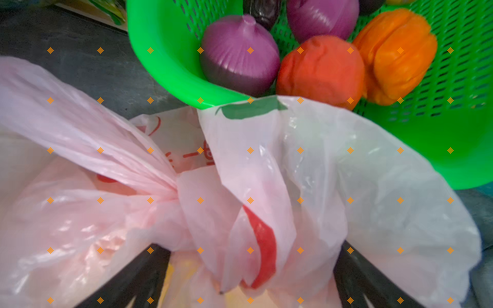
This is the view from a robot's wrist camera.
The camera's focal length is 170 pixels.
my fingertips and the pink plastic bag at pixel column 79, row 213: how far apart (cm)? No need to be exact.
9 centimetres
